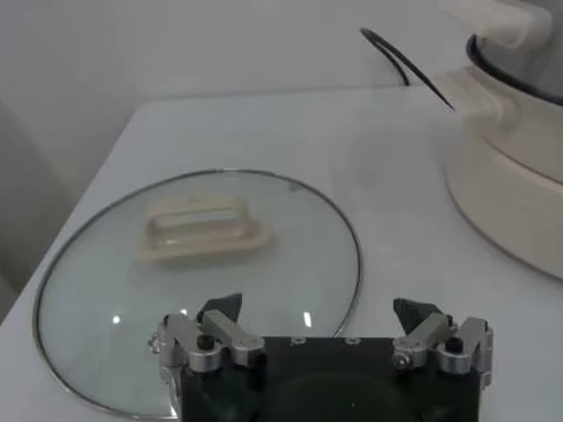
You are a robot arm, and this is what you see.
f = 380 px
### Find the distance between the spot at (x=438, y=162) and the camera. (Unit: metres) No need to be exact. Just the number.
0.46

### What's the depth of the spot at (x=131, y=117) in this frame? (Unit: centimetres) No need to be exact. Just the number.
66

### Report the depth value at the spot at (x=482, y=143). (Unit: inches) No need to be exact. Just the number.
13

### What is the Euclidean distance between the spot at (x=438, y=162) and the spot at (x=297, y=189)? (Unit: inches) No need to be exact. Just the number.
7

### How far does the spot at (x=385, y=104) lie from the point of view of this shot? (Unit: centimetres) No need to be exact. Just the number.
59

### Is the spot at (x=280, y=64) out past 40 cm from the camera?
Yes.

